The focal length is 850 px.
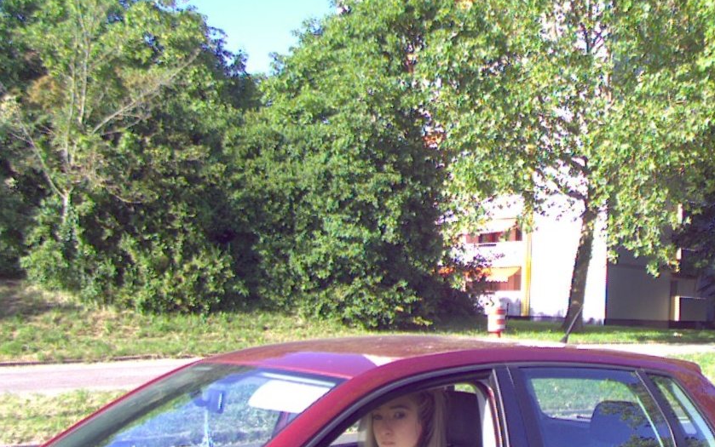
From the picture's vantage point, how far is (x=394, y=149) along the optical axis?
937 inches

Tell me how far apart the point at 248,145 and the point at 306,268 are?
12.1 ft

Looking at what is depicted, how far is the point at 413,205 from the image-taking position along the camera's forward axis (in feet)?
79.2

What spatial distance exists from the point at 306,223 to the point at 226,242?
7.07 feet

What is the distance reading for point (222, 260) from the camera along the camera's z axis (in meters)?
21.2

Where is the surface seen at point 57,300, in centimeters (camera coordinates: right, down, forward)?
(-654, 166, 1906)

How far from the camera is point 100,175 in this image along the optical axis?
19.6 m

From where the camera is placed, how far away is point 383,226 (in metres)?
23.6

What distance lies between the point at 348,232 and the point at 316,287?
5.55 ft

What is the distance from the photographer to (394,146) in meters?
23.8

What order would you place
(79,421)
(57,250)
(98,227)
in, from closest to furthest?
(79,421) < (57,250) < (98,227)

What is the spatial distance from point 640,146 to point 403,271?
7.07 meters

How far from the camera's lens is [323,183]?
22755 mm

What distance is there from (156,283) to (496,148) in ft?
31.7

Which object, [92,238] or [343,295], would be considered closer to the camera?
[92,238]

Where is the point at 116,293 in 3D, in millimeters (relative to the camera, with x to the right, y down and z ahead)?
(-5515, 1578, 19928)

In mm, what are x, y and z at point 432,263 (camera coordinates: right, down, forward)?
(2163, 1112, 24121)

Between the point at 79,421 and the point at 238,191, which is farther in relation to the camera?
the point at 238,191

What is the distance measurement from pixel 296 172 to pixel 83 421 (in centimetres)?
2022

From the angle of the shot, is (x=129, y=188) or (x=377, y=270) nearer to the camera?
(x=129, y=188)

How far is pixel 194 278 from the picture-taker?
20873 millimetres

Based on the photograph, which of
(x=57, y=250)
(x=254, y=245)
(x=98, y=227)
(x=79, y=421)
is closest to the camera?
(x=79, y=421)

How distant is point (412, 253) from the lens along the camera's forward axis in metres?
23.7
